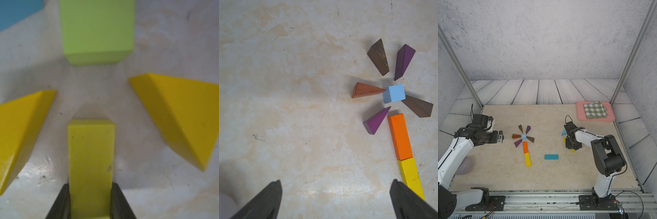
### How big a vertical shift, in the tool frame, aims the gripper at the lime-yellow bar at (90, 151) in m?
up by 0.037

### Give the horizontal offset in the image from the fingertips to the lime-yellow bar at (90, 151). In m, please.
left by 0.001

